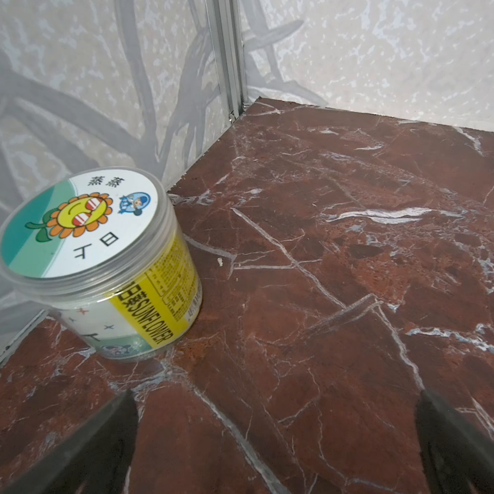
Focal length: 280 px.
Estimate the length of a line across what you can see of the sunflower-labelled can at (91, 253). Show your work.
Physical span ≈ 10.9 cm
Endpoints: (61, 181), (134, 357)
Span in the image = √((134 − 61)² + (357 − 181)²) = 191 px
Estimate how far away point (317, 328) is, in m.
0.194
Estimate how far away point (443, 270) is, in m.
0.220
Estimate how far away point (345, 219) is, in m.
0.259
